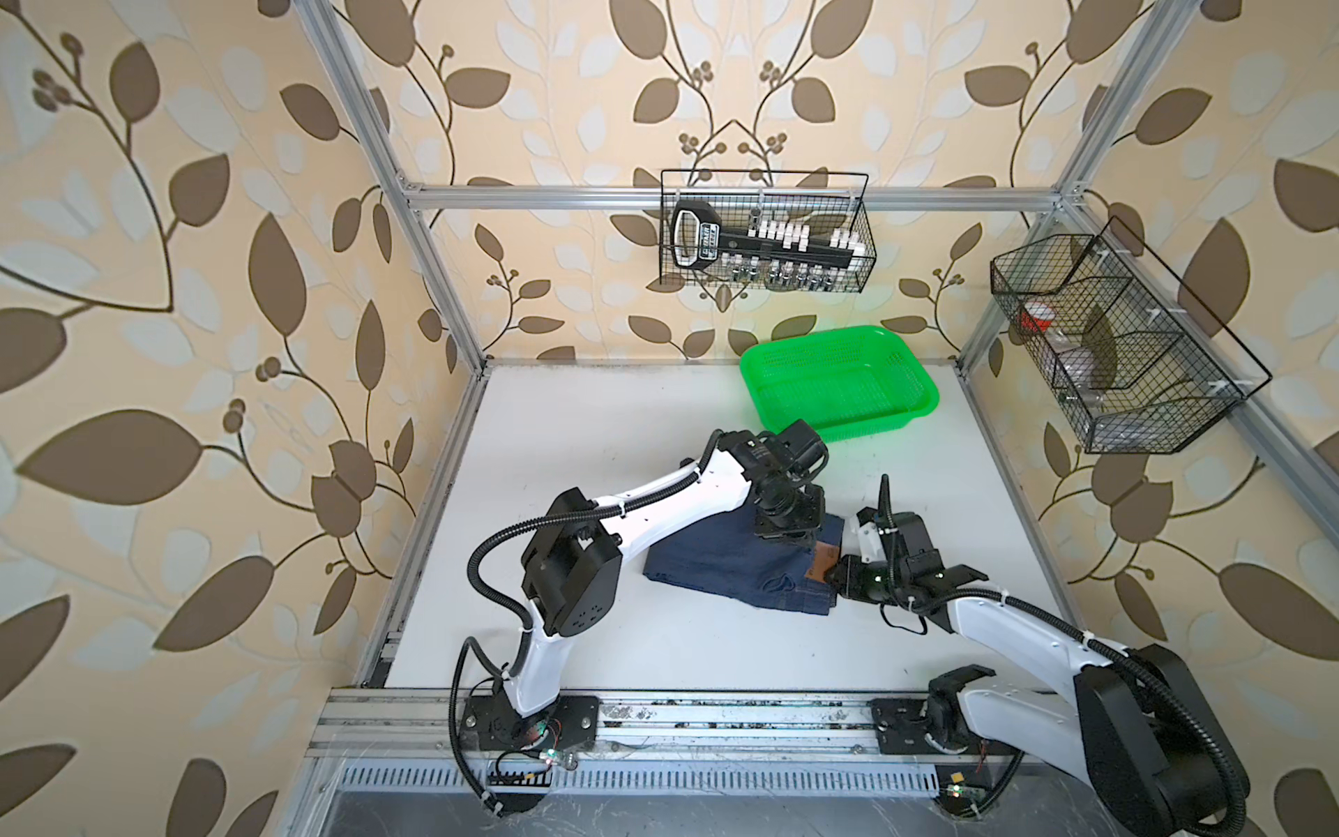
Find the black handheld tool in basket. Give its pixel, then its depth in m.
(698, 240), 0.867 m
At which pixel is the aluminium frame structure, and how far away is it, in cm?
(1267, 428), 58.7 cm
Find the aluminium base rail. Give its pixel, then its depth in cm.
(380, 743), 74.1 cm
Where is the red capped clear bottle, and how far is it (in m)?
(1038, 317), 0.824 m
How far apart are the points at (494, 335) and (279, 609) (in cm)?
69.6
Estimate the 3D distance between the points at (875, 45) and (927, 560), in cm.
75.6
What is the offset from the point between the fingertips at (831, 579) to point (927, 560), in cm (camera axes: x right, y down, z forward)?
7.8, -8.7, -19.2
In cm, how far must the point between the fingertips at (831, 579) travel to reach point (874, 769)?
27.3
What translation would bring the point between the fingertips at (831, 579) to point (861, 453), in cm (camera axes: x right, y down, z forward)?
10.9, -20.5, 17.0
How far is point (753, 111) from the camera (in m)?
0.838
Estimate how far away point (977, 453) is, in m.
1.081
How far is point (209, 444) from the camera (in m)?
0.588
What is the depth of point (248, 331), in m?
0.646
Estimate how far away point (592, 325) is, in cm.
118.5
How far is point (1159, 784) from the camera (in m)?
0.406
